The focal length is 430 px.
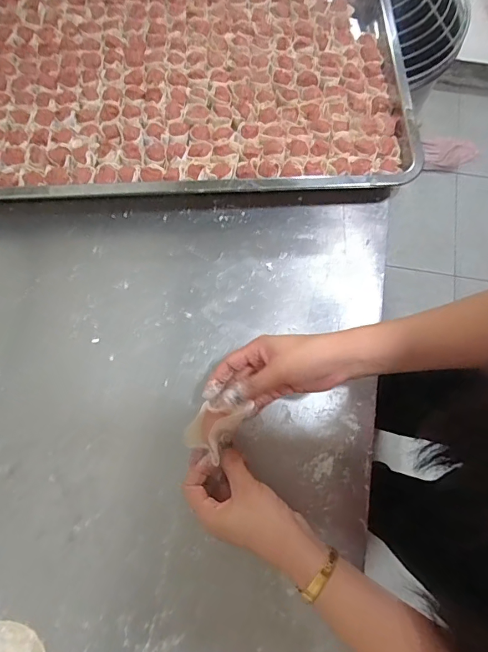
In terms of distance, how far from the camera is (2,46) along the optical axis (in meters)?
0.585

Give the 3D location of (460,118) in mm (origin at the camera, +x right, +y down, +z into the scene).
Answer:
(795, -759, 1587)

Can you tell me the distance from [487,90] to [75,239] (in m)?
1.726

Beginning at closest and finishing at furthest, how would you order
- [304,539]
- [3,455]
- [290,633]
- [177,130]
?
1. [304,539]
2. [290,633]
3. [3,455]
4. [177,130]

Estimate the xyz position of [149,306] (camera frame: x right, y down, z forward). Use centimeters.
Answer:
(-11.0, -2.3, 50.7)

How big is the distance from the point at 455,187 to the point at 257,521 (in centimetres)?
150.6

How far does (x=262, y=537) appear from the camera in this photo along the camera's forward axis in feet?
1.187

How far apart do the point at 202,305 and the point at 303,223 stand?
16.5cm

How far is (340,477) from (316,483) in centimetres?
2.6

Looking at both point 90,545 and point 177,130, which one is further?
point 177,130

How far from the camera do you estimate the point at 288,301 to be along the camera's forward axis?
513mm

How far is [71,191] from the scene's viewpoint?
0.494 m

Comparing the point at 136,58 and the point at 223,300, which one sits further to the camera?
the point at 136,58

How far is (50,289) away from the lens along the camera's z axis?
0.510m

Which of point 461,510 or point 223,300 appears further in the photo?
point 461,510

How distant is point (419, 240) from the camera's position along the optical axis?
1.447 meters

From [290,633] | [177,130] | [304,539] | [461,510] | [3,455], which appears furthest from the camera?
[461,510]

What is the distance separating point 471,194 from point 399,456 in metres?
0.950

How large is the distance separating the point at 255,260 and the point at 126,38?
0.364 m

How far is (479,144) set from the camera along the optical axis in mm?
1544

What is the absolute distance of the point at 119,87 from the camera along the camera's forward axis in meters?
0.570

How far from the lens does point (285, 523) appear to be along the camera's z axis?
0.360 metres

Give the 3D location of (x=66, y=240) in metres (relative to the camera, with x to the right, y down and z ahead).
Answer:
(-0.215, -0.103, 0.528)
